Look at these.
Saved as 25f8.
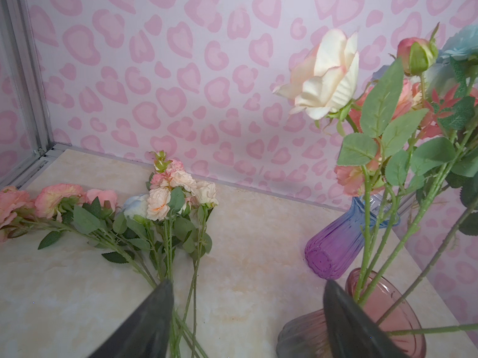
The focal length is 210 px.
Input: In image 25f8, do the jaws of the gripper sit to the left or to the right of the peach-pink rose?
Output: Right.
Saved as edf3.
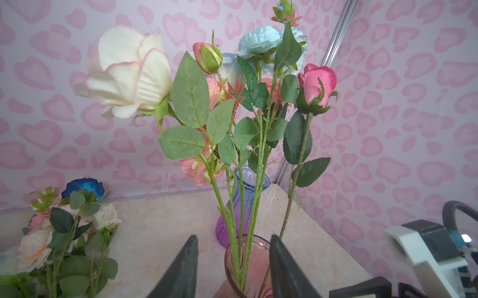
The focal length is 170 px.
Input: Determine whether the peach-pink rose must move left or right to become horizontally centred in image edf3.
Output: Left.
